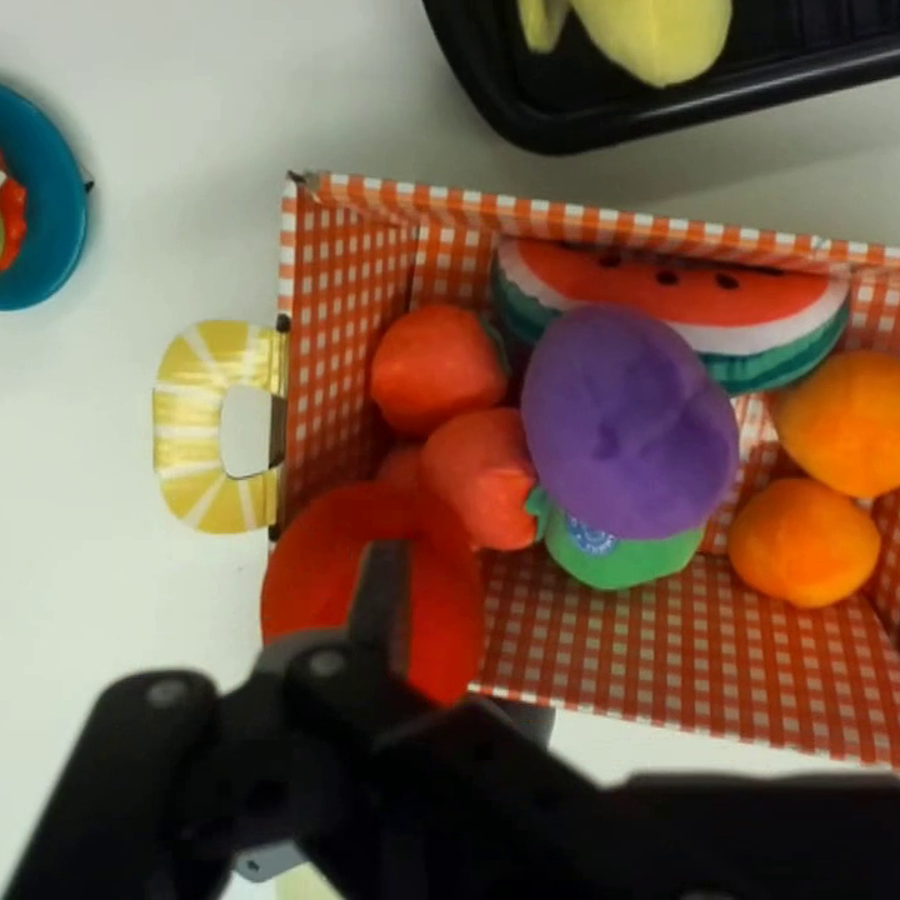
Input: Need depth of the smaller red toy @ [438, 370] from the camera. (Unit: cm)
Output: 33.9cm
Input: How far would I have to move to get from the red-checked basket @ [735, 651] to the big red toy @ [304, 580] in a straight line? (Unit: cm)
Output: 17.7cm
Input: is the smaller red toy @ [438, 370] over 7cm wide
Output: no
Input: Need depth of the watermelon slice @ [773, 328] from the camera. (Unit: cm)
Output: 32.7cm
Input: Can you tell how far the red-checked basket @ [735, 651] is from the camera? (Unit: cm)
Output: 36.2cm
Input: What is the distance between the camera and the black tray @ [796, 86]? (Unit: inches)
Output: 12.6in
